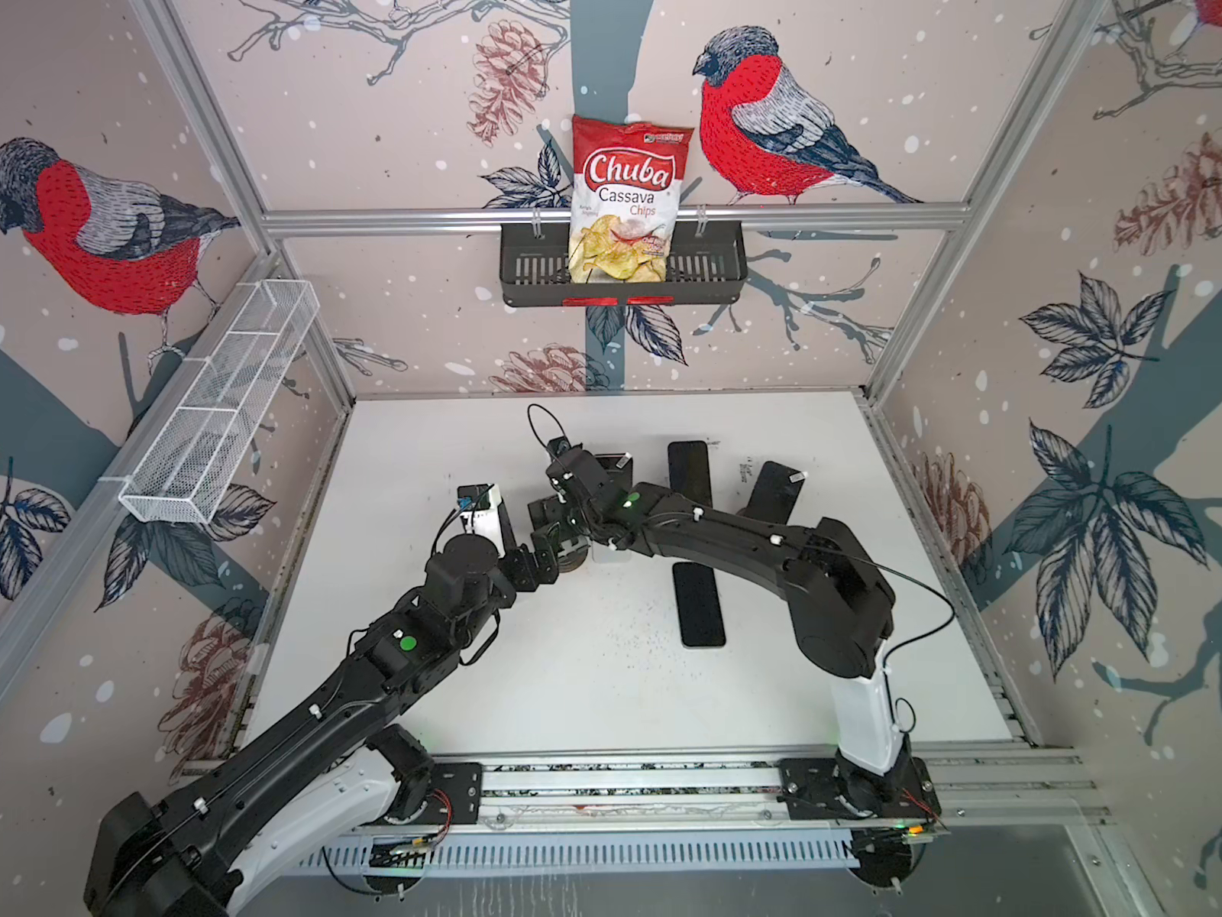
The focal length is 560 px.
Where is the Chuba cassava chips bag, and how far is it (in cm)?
(624, 174), 84.2 cm
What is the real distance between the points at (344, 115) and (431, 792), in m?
1.027
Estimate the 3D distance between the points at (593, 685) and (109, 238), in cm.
87.3
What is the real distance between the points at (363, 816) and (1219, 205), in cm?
111.3
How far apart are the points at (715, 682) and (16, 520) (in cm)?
87.4
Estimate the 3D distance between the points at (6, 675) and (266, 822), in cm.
29.3
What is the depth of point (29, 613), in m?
0.534
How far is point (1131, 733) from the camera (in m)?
0.688
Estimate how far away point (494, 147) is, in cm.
89.4
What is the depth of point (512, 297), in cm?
94.3
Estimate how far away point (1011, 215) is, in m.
0.904
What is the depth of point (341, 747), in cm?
49.1
